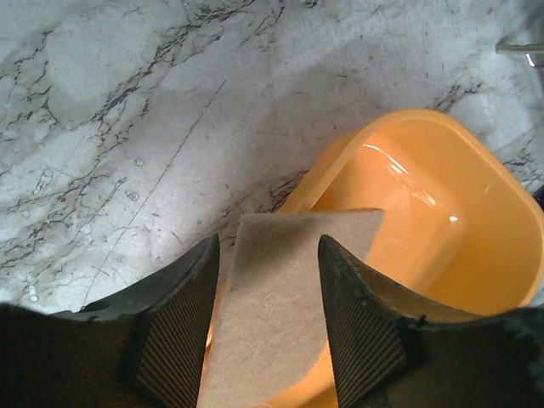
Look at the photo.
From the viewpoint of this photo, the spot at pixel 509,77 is 25.1 cm away.
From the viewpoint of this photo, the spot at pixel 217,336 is 16.1 cm away.
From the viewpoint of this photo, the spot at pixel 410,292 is 8.5 cm away.
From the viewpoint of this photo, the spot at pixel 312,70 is 22.1 cm away.
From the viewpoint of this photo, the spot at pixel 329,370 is 27.3 cm away.
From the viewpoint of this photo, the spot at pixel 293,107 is 22.3 cm away.
